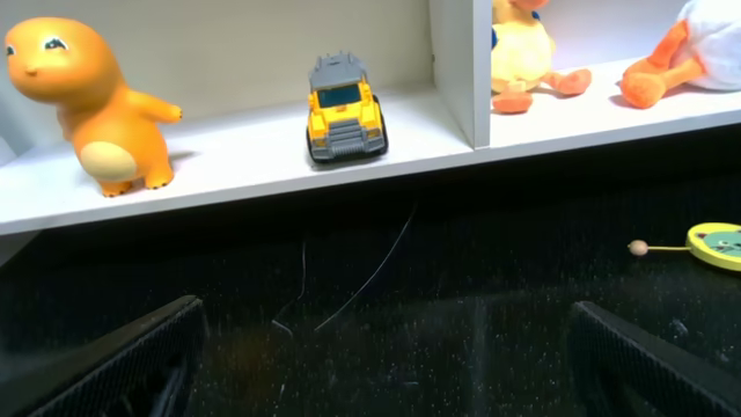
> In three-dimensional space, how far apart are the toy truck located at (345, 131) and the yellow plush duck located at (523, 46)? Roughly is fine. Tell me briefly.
Around 0.18 m.
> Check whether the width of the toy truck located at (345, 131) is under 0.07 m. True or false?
true
